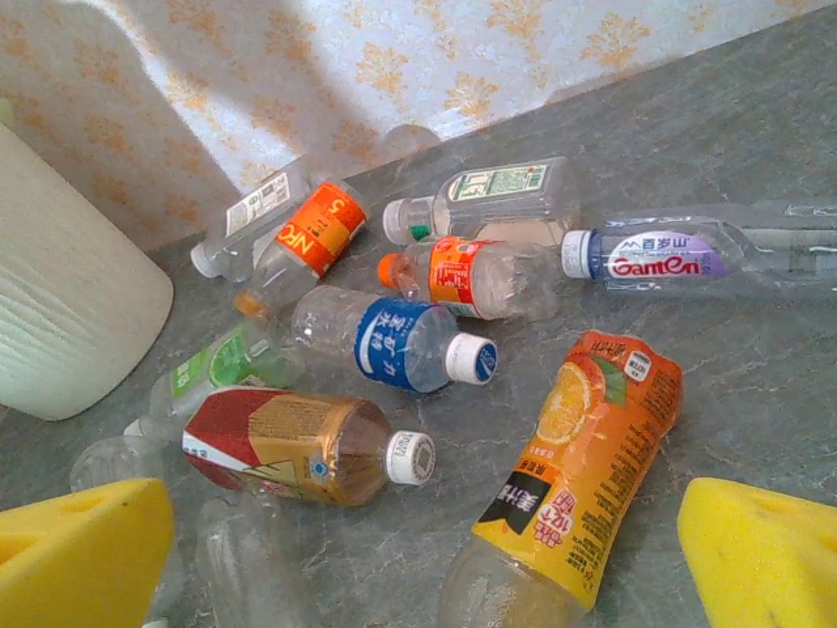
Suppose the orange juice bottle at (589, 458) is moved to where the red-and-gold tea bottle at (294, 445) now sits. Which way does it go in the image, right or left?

left

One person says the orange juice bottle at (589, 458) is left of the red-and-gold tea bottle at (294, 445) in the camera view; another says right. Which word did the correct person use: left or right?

right

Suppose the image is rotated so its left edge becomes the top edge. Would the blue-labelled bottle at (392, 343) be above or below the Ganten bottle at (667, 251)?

above

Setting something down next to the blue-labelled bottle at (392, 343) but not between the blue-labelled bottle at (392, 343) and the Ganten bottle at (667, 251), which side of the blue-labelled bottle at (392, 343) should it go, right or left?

left

